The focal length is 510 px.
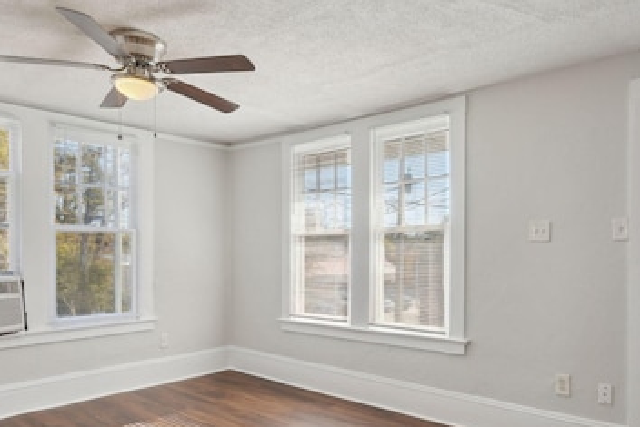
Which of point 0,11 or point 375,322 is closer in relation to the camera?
point 0,11

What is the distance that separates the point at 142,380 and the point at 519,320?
336cm

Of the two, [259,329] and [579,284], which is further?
[259,329]

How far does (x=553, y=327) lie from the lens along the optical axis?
9.87 ft

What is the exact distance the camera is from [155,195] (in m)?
4.90

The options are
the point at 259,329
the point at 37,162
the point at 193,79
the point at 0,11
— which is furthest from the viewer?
the point at 259,329

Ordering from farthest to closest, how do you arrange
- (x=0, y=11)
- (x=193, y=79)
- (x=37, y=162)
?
(x=37, y=162)
(x=193, y=79)
(x=0, y=11)

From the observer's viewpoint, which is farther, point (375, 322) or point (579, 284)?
point (375, 322)

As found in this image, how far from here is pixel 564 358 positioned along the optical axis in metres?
2.94

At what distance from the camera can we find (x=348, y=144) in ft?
14.7

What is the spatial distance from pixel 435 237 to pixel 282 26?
6.15ft

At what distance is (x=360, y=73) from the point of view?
3.31 m

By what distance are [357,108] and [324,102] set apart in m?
0.29

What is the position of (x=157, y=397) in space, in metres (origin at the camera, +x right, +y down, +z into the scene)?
(-1.37, 1.57, 4.30)

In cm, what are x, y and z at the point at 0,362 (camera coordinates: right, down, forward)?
(-236, 113, 390)

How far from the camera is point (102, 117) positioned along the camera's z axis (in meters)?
4.49

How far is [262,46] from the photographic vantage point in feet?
9.62

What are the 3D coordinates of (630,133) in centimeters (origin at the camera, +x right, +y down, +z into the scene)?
(176, -45, 280)

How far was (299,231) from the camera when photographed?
4815 mm

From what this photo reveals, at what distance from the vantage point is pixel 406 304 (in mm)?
3930

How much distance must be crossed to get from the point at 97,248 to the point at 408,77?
2992 millimetres

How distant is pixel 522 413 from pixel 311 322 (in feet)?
6.63

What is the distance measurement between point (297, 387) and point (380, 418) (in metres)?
1.12
